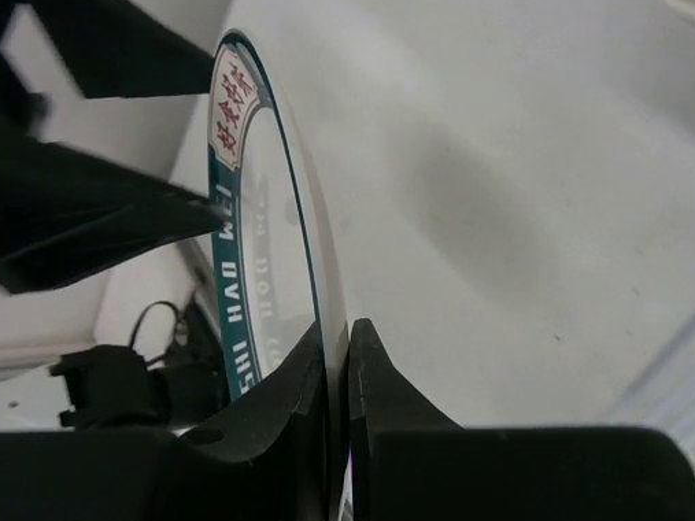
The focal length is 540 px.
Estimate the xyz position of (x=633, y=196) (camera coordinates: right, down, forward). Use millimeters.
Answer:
(139, -31, 258)

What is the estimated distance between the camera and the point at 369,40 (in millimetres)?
390

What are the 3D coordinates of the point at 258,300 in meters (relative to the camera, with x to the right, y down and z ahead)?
(-0.040, 0.018, 0.247)

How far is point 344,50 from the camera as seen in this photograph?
41.2cm

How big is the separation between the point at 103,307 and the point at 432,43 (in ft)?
2.121

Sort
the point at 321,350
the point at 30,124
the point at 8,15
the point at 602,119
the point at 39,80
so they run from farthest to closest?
the point at 39,80
the point at 602,119
the point at 30,124
the point at 8,15
the point at 321,350

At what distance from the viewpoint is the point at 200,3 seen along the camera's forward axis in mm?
616

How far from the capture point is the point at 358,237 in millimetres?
403

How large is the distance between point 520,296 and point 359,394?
23.2 cm

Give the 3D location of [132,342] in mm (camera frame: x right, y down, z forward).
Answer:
(-280, 106, 711)

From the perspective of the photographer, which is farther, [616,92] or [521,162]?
[521,162]

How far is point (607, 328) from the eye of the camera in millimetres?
266

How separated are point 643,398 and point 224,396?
39.0 centimetres

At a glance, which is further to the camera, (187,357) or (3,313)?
(3,313)

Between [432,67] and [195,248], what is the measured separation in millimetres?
351

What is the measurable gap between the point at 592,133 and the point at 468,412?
175mm

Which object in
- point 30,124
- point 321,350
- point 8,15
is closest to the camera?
point 321,350

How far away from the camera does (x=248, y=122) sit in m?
0.209

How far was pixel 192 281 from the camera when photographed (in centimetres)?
59.4

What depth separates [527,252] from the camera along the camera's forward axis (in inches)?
11.82

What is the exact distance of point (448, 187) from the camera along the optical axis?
1.118ft

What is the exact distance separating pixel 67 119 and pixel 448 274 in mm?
507
